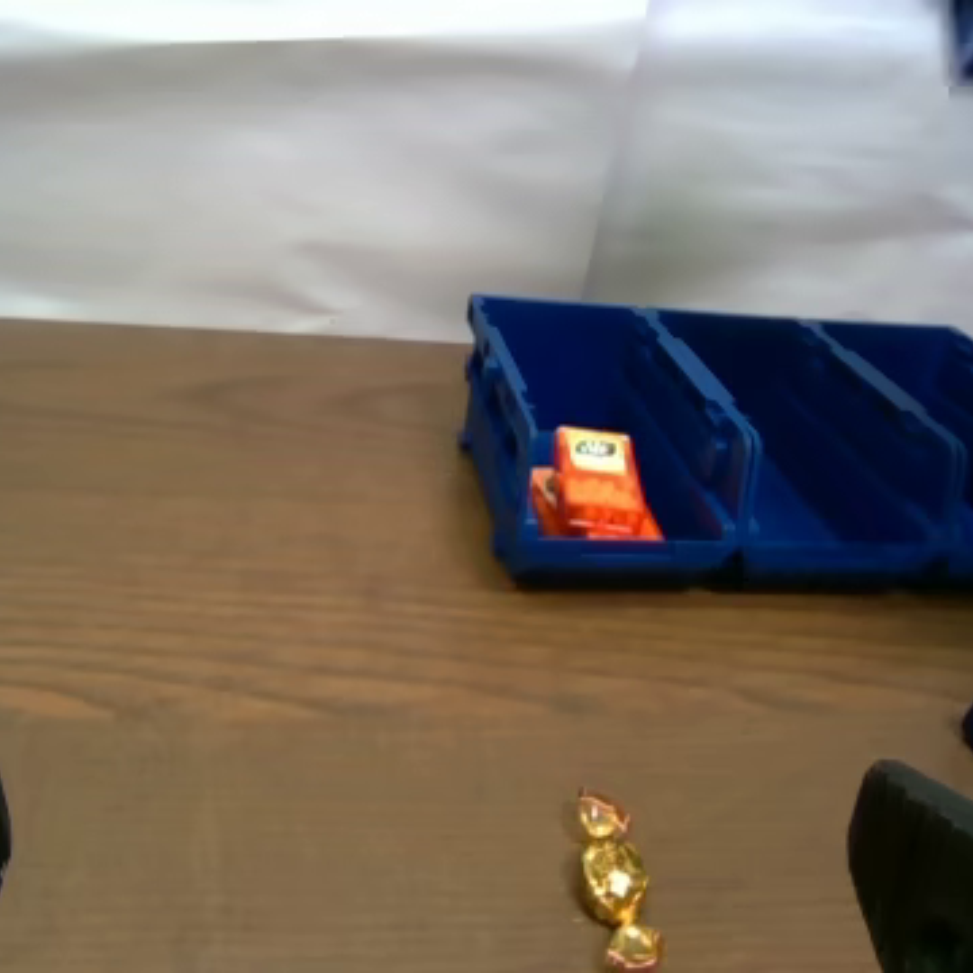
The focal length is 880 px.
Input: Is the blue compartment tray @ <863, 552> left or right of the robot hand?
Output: right
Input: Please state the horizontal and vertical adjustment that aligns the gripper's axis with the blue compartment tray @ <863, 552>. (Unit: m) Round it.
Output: right: 0.19, then down: 0.13
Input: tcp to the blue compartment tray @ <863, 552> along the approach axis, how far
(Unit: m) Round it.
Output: 0.28
